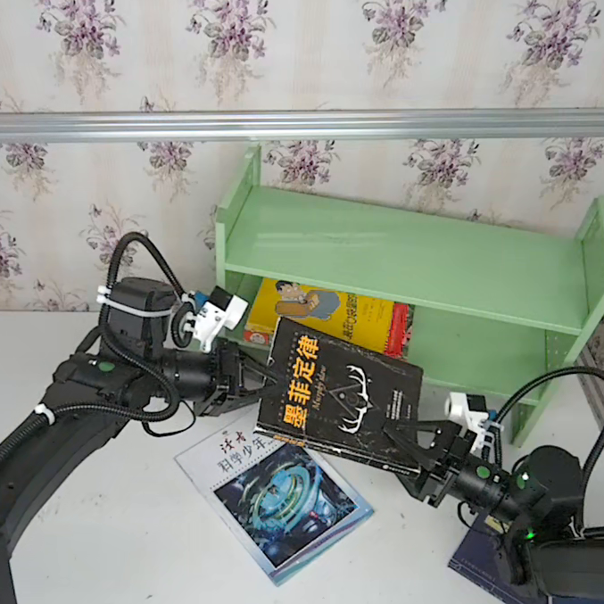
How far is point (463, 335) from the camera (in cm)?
104.3
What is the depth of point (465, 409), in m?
0.828
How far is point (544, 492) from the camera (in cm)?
68.3
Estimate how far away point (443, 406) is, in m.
0.872
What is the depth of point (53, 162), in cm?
108.3
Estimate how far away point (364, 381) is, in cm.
81.4
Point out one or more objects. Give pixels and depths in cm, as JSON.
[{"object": "white science youth magazine", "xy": [290, 508], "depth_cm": 96.9}]
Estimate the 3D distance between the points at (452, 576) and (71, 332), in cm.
79.8
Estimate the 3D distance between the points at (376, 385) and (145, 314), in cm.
31.6
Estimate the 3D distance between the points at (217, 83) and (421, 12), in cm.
30.7
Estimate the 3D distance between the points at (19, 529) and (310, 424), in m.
0.365
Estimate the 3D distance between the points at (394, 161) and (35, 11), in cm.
59.0
